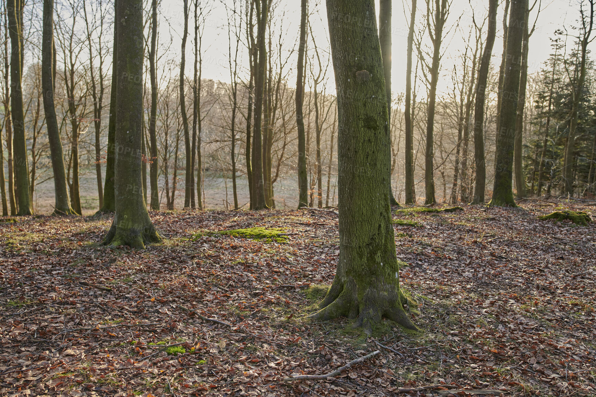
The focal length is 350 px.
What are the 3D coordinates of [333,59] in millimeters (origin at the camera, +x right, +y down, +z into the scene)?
(427, -1663, 4152)

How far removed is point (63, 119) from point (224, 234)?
15540 mm

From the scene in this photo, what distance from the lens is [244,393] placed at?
10.1 feet

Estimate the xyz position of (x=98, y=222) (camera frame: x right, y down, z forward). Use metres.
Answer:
(-5.51, 0.66, 9.55)

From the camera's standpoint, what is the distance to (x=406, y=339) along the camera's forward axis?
3979mm

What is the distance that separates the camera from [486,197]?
2358 centimetres

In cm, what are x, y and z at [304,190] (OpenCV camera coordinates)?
(28, -32, 1420)

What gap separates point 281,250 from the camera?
7.42 meters

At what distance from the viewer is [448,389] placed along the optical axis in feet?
10.6

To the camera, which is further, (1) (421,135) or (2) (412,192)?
(1) (421,135)

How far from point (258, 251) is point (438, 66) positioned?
13.5 metres

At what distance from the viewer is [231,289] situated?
5371 mm

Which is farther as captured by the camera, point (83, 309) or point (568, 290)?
point (568, 290)

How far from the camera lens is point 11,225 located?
30.1 feet

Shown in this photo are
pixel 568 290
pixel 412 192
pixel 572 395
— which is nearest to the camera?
pixel 572 395

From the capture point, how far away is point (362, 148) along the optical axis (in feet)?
13.1

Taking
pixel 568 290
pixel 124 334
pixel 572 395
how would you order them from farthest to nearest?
1. pixel 568 290
2. pixel 124 334
3. pixel 572 395

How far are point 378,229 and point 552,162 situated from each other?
22708 millimetres

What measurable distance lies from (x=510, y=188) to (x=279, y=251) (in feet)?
30.5

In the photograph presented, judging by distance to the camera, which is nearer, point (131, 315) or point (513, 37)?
point (131, 315)

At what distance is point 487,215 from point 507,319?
23.4 ft

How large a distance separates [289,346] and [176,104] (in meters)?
27.0

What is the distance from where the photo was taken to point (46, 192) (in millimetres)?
34438
